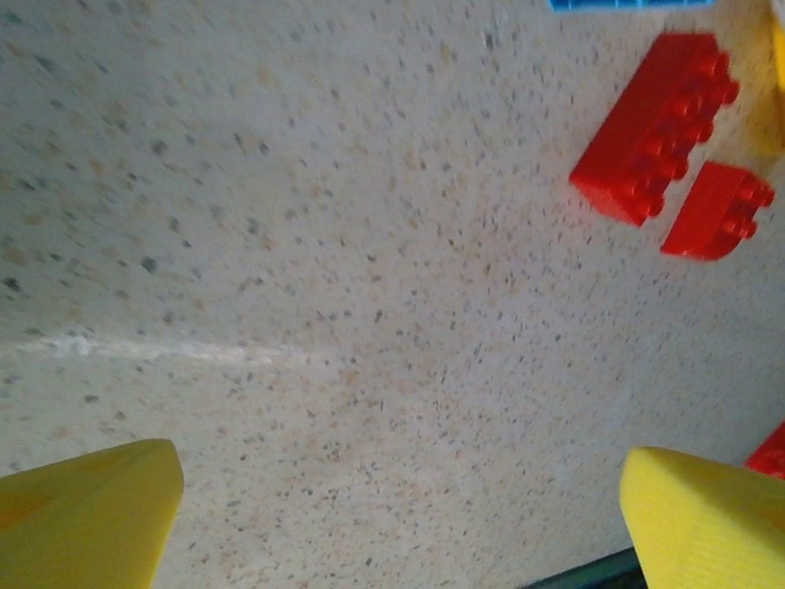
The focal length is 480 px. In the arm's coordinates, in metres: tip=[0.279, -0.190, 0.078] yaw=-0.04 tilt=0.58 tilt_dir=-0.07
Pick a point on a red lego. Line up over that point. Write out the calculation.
Red lego: pixel (680, 86)
Going straight down, the gripper lands at: (278, 319)
Error right in the image ≈ 0.144 m
Error up in the image ≈ 0.060 m
Image right, in the arm's axes = (cos(yaw), sin(yaw)) = (cos(-0.04), sin(-0.04)) = (0.999, -0.040)
Image up, in the arm's axes = (-sin(yaw), cos(yaw)) = (0.040, 0.999)
Move = error right × image right + error up × image up = 0.144 × (0.999, -0.040) + 0.060 × (0.040, 0.999) = (0.146, 0.054) m
Target = tip + move = (0.279, -0.190) + (0.146, 0.054) = (0.425, -0.136) m
Distance to move = √(0.146² + 0.054²) = 0.156 m
Lined up before the move (within 0.02 m)? 0.156 ≥ 0.02, so no
